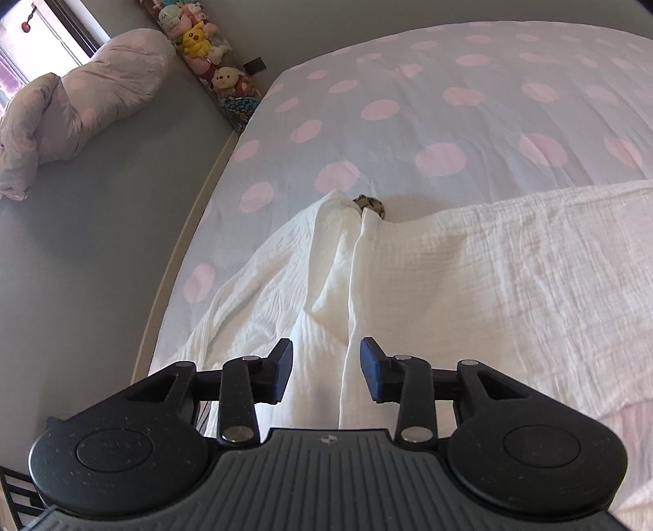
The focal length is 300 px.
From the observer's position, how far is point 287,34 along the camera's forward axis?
135.7 cm

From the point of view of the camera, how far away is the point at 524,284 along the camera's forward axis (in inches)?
10.04

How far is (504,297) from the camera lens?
0.259m

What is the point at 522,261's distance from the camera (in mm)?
266

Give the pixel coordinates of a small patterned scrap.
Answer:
(372,203)

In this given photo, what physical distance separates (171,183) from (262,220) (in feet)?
3.789

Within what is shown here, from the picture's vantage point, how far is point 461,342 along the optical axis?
0.257 meters

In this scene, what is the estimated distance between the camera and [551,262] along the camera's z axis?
25.1 cm

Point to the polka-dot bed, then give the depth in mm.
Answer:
(408, 123), 443 mm

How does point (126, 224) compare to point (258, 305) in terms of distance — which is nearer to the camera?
point (258, 305)

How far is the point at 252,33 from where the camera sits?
135.3 centimetres

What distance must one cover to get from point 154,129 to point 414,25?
1470 mm

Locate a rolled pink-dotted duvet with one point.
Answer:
[81, 94]

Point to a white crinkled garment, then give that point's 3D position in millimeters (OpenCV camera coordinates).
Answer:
(469, 278), at (143, 6, 283)

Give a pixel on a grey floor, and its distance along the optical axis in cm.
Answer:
(102, 225), 97.4 cm

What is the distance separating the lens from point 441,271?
0.300 m

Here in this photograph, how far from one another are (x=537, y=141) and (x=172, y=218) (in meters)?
1.463

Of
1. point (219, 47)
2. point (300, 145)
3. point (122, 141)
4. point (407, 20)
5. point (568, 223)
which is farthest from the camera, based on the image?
point (219, 47)

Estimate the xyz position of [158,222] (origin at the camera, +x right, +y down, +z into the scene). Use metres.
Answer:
(-0.788, -0.229, 1.255)

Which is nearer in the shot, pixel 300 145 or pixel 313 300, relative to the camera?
pixel 313 300

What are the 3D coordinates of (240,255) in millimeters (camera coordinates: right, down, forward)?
(-129, -24, 441)

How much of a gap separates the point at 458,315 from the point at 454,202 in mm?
141
